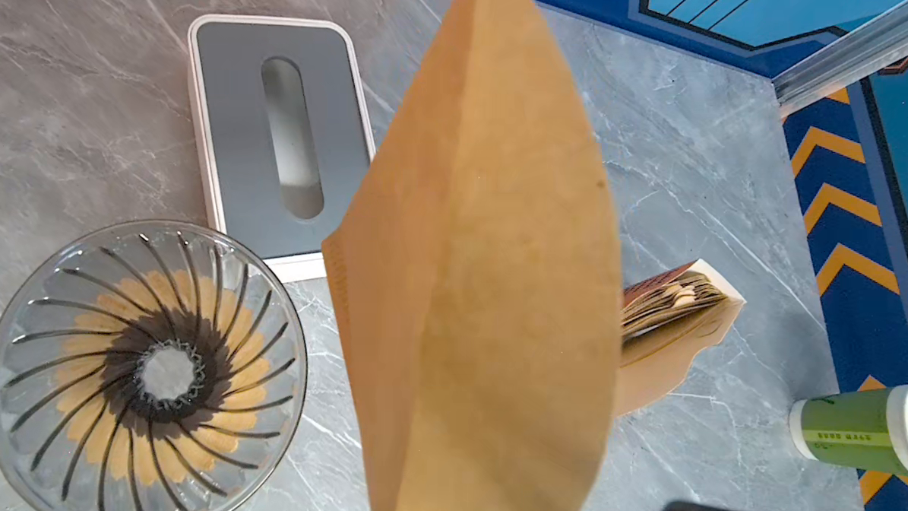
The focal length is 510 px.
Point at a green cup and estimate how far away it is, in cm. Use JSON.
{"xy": [890, 430], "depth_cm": 48.3}
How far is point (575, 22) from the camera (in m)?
0.602
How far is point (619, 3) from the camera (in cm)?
62.4
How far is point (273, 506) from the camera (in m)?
0.367
